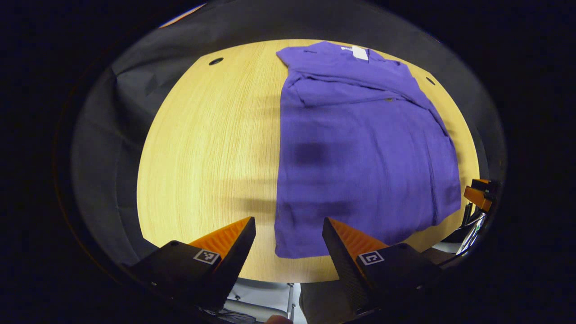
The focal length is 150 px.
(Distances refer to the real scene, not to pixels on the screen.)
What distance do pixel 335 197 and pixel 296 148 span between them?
0.333ft

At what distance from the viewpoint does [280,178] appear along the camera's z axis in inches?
8.30

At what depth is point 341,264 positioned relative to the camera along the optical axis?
2.87 inches

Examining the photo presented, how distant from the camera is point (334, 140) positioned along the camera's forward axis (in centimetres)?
21.7

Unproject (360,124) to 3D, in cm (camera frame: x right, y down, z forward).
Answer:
(12.6, -8.0, 21.9)

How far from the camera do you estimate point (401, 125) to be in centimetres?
20.8

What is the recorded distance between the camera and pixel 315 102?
0.235m

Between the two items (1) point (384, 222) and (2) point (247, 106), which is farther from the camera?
(2) point (247, 106)

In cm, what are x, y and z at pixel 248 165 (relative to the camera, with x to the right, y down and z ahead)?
(-6.2, 0.0, 22.1)

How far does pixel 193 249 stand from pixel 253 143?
195 millimetres

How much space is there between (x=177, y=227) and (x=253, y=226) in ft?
0.679

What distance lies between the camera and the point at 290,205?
199mm

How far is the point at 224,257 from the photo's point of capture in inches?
2.71

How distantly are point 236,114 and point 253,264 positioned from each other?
11.97 inches

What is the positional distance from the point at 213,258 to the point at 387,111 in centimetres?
34.6

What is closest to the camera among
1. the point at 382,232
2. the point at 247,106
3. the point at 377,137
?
the point at 382,232

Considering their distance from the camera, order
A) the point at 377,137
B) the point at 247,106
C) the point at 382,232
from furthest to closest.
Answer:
1. the point at 247,106
2. the point at 377,137
3. the point at 382,232

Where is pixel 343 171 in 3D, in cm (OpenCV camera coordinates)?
(8.3, 1.0, 20.3)

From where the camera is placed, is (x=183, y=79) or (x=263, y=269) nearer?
(x=263, y=269)

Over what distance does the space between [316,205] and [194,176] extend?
0.709 ft

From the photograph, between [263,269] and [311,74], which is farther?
[311,74]

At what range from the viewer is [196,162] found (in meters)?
0.227

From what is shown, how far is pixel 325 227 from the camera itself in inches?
5.18
